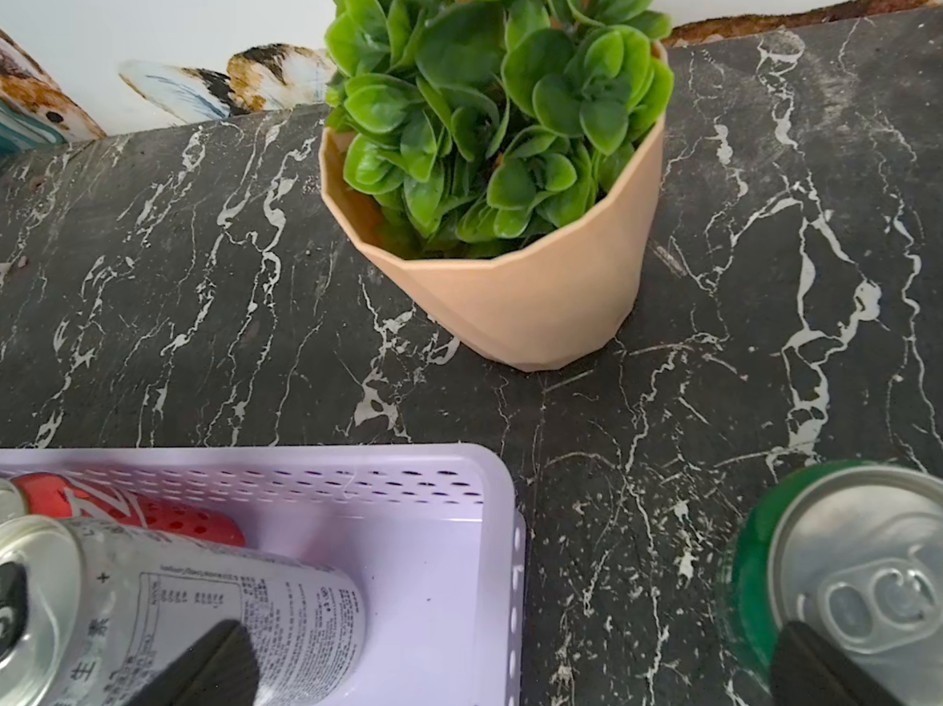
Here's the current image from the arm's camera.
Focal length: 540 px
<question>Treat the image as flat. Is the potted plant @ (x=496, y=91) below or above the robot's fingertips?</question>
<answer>The potted plant @ (x=496, y=91) appears above the robot's fingertips in the image.</answer>
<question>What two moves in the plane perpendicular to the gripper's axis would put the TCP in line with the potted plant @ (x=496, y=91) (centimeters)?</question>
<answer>It's 0.7 centimeters left and 7.7 centimeters up in the gripper's frame.</answer>
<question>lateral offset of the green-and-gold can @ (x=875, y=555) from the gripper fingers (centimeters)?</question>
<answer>My estimate is 8.2 centimeters right.</answer>
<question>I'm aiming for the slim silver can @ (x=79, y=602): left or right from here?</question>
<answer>Looks like left.</answer>
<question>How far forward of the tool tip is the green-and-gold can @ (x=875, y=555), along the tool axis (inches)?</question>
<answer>Close to 1.1 inches.</answer>
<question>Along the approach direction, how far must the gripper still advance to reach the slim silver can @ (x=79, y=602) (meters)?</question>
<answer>Around 0.031 meters forward.</answer>
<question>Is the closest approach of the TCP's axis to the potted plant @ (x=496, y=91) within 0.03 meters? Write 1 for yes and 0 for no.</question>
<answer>0</answer>
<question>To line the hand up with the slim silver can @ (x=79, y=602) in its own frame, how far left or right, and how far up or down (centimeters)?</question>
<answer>It's 11.1 centimeters left and 2.9 centimeters down.</answer>
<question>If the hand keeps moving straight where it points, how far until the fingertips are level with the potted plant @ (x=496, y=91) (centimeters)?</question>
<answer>Still 13.0 centimeters.</answer>
